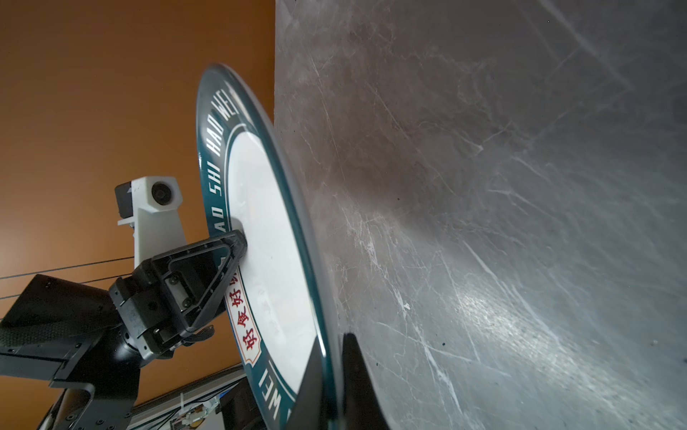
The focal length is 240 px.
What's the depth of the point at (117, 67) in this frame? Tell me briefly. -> That's 16.1 in.
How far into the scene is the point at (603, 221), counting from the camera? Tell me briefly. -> Approximately 4.9 in.
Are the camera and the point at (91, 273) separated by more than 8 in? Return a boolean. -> true
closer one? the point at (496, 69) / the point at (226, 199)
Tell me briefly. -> Closer: the point at (496, 69)
